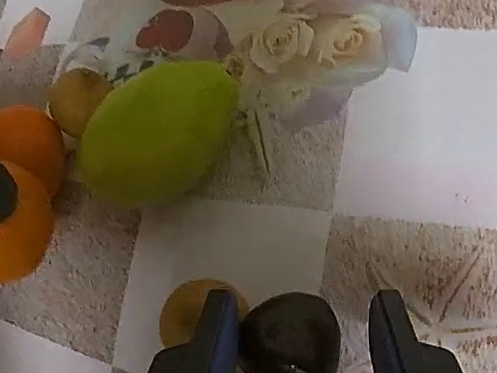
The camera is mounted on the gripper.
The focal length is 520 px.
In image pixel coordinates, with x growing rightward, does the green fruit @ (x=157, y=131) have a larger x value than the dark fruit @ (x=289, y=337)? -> no
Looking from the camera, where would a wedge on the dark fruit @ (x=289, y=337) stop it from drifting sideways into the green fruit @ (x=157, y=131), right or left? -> left
